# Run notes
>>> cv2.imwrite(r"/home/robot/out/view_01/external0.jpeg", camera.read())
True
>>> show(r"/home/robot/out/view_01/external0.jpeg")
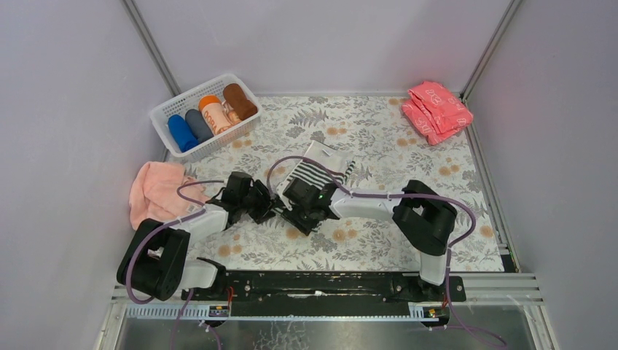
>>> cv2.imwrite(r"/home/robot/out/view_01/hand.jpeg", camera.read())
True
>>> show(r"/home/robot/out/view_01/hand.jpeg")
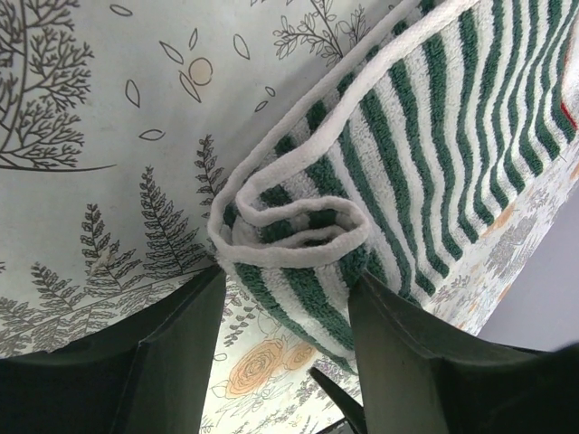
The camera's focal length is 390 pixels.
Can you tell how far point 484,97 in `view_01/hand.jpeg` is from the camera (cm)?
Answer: Depth: 18.8 cm.
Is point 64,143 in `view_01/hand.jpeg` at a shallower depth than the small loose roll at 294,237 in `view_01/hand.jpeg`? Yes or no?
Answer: Yes
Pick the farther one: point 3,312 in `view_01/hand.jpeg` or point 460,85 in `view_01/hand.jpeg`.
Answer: The farther one is point 460,85 in `view_01/hand.jpeg`.
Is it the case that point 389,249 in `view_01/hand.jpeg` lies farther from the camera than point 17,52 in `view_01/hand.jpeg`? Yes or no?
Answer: Yes
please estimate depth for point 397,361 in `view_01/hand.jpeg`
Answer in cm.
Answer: The depth is 8.1 cm.
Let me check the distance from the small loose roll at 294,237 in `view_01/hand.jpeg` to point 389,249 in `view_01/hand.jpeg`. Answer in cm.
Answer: Best guess: 7.4 cm.
